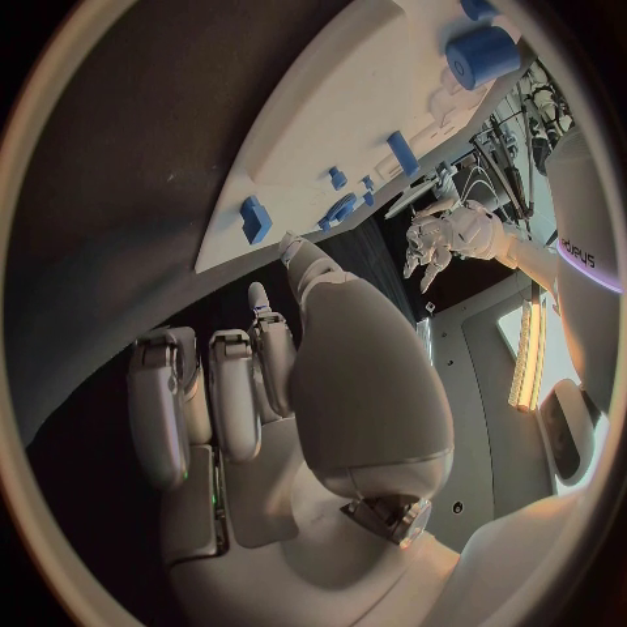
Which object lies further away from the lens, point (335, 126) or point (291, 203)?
point (291, 203)
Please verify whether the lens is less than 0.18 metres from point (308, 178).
yes
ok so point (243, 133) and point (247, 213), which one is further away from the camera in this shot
point (247, 213)
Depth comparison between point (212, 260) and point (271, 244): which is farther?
point (271, 244)
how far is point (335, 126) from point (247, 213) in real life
0.083 metres
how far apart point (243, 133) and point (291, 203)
0.109 metres
